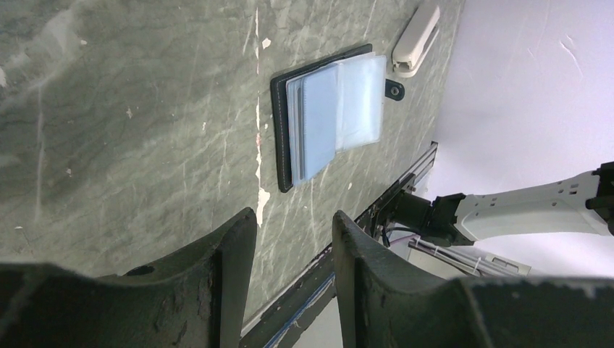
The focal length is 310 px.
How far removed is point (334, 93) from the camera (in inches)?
11.34

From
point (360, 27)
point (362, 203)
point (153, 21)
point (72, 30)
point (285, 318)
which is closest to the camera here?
point (72, 30)

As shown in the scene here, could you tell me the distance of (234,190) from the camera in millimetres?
238

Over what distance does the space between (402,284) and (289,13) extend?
0.218 m

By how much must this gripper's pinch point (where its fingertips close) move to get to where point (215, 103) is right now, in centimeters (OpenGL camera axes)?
(-5.2, 6.4, -4.9)

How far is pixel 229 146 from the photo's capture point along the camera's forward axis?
219mm

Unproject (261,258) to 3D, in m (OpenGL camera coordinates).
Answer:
(-0.043, -0.079, -0.299)

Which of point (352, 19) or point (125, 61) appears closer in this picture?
point (125, 61)

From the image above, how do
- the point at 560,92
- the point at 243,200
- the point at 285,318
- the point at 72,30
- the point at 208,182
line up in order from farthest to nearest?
1. the point at 560,92
2. the point at 285,318
3. the point at 243,200
4. the point at 208,182
5. the point at 72,30

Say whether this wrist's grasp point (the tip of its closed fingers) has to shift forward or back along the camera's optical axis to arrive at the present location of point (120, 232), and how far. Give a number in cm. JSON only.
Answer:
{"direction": "forward", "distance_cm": 2.3}

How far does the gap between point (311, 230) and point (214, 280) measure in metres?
0.294

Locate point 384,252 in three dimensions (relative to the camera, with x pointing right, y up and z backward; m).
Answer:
(0.023, -0.022, -0.092)

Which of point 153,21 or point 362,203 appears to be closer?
point 153,21

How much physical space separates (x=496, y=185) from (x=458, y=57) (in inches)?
12.79

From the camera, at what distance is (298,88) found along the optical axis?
9.73 inches

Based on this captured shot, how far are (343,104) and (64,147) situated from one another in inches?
9.10

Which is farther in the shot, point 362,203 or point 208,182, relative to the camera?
point 362,203

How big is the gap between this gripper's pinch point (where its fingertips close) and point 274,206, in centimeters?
14.2

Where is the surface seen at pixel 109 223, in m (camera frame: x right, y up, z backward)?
(-0.105, -0.025, -0.166)

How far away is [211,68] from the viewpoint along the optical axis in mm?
188

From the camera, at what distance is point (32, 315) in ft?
0.102

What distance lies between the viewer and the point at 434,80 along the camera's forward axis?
607 millimetres

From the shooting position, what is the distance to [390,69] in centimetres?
41.1

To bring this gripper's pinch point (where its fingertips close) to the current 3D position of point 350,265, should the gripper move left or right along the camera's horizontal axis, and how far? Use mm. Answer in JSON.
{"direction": "right", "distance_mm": 18}

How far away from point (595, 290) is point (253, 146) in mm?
222

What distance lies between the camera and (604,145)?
0.616m
